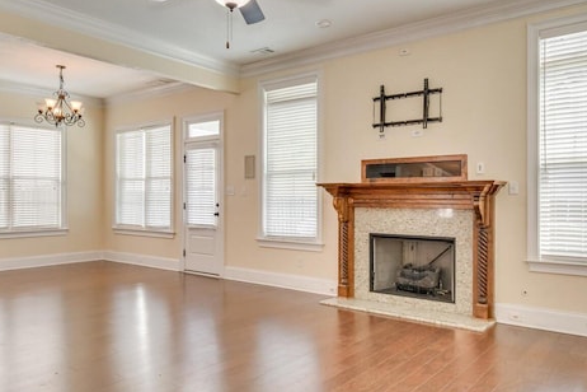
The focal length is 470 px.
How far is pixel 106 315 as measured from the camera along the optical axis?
489 cm

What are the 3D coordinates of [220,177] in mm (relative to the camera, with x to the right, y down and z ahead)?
(-1112, -283, 7194)

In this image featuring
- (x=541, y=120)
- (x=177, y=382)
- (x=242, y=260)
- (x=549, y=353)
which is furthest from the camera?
(x=242, y=260)

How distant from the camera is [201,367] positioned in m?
3.39

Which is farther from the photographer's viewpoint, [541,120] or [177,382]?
[541,120]

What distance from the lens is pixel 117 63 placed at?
5234mm

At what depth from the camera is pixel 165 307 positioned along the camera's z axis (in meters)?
5.24

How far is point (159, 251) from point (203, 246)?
3.84 feet

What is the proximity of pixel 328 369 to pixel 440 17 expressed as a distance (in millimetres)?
3673

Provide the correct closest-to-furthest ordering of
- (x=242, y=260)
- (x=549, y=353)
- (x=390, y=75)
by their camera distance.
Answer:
(x=549, y=353) → (x=390, y=75) → (x=242, y=260)

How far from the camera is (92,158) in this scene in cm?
906

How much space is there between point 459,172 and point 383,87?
1.35 metres

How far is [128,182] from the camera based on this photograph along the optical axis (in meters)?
8.75

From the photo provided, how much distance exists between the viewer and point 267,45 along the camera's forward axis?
5772 millimetres

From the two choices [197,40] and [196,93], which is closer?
[197,40]

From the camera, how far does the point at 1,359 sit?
3585mm

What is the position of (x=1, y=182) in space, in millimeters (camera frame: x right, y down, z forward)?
(-4772, -221, 7810)

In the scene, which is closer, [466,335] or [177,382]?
[177,382]

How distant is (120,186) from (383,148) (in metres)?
5.57

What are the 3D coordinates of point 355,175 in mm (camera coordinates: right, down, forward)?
(745, -253, 5640)

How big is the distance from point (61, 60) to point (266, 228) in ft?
11.8

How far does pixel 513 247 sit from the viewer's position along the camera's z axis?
4521 millimetres

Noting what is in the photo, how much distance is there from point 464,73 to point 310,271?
9.88ft
